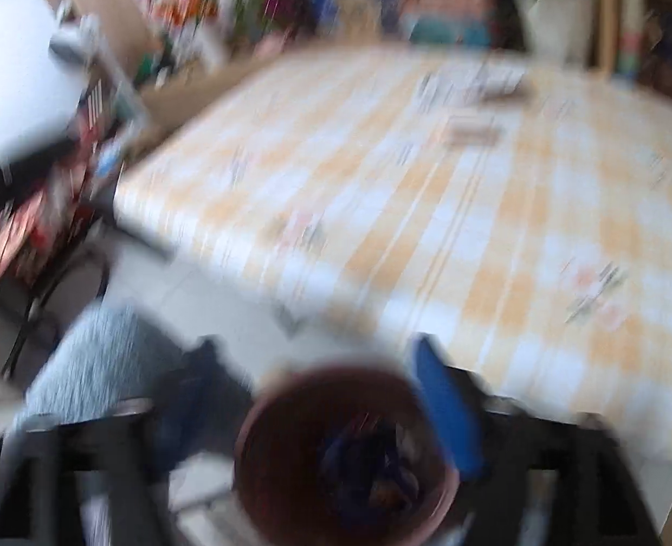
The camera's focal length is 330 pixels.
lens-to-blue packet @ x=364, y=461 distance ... 48 centimeters.
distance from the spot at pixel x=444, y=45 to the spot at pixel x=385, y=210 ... 50 centimeters.
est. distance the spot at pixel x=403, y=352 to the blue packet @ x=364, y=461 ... 34 centimeters.
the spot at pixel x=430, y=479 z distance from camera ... 45 centimeters.
